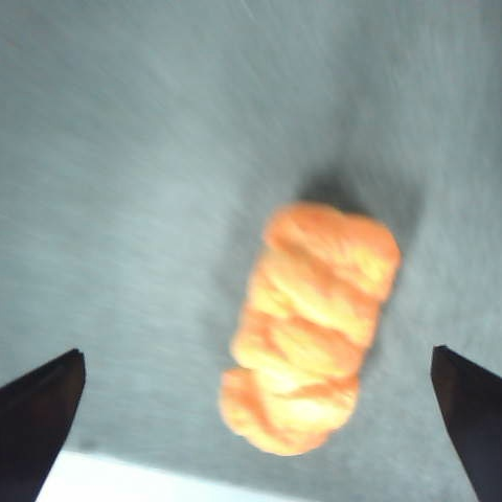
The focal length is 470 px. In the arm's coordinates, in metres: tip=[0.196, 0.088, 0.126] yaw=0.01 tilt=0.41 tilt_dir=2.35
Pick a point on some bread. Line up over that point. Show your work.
Bread: pixel (313, 326)
Where the gripper would land: (309, 310)
Offset right in the image ≈ 0.002 m
Offset up in the image ≈ -0.007 m
Image right, in the arm's axes = (cos(yaw), sin(yaw)) = (cos(0.01), sin(0.01)) = (1.000, 0.010)
Image up, in the arm's axes = (-sin(yaw), cos(yaw)) = (-0.010, 1.000)
Move = offset right × image right + offset up × image up = 0.002 × (1.000, 0.010) + (-0.007) × (-0.010, 1.000) = (0.002, -0.007) m
New position = tip + move = (0.196, 0.088) + (0.002, -0.007) = (0.198, 0.081) m
Length of the move = √(0.002² + (-0.007)²) = 0.007 m
Lined up to begin with (within 0.02 m)? 0.007 < 0.02, so yes
